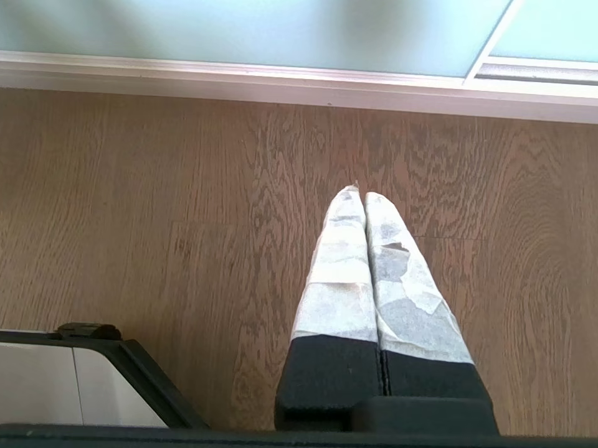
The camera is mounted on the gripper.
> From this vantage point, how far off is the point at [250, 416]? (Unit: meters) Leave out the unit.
0.626
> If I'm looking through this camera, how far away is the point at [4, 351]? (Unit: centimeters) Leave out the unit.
40.1
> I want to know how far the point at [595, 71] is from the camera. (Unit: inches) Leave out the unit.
23.8
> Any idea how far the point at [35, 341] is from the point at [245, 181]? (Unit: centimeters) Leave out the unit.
38.8
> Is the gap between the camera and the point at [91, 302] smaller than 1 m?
yes
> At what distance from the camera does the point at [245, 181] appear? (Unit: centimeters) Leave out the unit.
70.3
